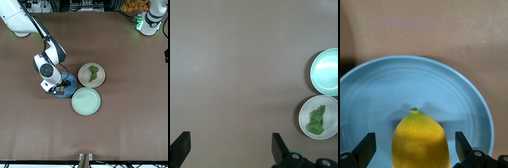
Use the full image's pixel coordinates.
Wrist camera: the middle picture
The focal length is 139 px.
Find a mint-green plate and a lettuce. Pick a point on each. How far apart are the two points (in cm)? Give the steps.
Mint-green plate: at (332, 71), depth ≈ 59.0 cm
Lettuce: at (316, 120), depth ≈ 58.5 cm
Offset across the image ≈ 21.7 cm
Depth offset = 59.0 - 58.5 = 0.5 cm
Distance = √(offset across the image² + depth offset²) = √(21.7² + 0.5²) = 21.7 cm
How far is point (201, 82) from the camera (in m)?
0.601
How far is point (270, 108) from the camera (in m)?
0.614
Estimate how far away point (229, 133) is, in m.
0.626
